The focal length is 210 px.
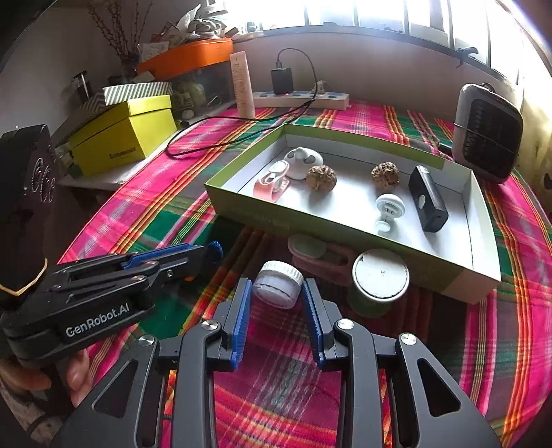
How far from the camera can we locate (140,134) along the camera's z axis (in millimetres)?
320

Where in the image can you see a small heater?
(488, 132)

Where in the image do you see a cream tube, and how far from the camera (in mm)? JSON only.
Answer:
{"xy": [242, 84], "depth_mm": 329}

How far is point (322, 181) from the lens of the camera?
18.0 cm

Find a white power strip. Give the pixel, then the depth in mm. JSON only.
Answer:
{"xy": [300, 98], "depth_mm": 394}

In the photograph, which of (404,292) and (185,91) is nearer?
(404,292)

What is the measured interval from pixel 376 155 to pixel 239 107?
0.290m

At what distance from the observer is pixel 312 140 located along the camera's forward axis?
0.798 feet

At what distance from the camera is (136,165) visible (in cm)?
33.6

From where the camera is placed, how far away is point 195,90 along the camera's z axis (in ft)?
1.445

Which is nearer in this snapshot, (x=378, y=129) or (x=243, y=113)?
(x=378, y=129)

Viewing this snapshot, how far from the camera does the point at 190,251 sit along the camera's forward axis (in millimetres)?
134

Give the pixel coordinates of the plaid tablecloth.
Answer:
(461,357)

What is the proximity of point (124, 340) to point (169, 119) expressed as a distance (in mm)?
463

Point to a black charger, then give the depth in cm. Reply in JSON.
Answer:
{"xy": [282, 79], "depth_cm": 40.0}

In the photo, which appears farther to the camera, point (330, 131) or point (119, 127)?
point (119, 127)

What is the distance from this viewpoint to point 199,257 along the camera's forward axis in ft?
0.449

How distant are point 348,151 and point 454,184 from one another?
13.6 cm

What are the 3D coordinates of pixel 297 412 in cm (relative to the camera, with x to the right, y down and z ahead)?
(1.3, 10.0, 8.5)

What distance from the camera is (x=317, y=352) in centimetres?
7.1

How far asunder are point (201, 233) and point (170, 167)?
173 mm

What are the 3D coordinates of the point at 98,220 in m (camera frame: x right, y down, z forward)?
(-0.260, -0.016, 0.236)
